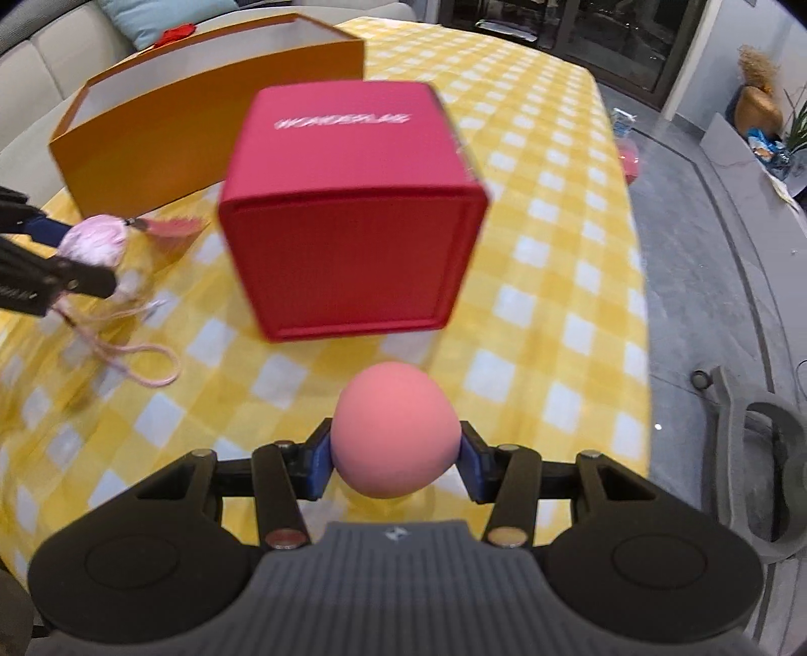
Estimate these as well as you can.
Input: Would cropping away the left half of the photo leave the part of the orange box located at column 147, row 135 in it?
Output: no
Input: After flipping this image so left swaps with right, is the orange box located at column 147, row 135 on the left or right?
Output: right
